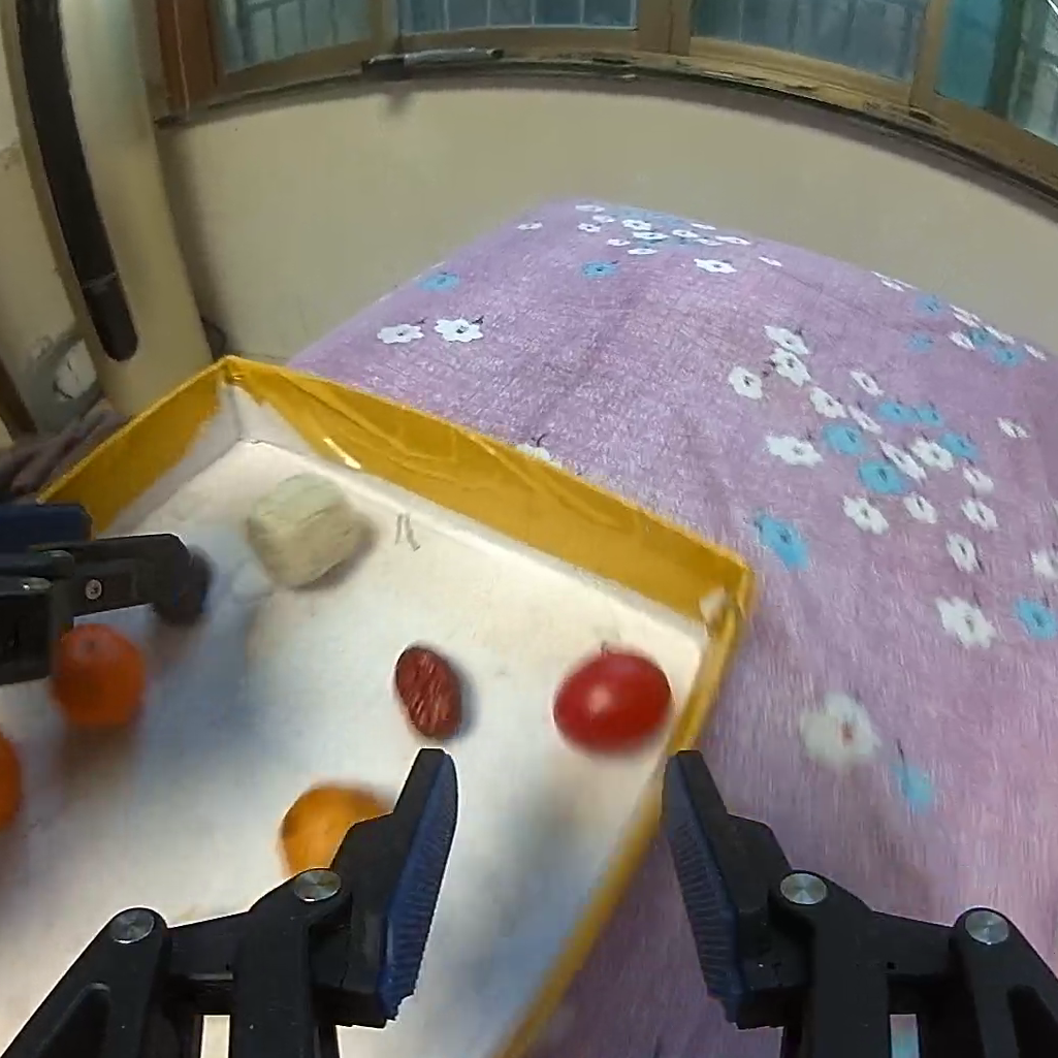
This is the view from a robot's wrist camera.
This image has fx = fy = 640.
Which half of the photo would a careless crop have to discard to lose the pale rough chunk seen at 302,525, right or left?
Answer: left
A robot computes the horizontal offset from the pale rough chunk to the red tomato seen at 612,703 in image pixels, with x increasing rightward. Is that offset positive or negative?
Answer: positive
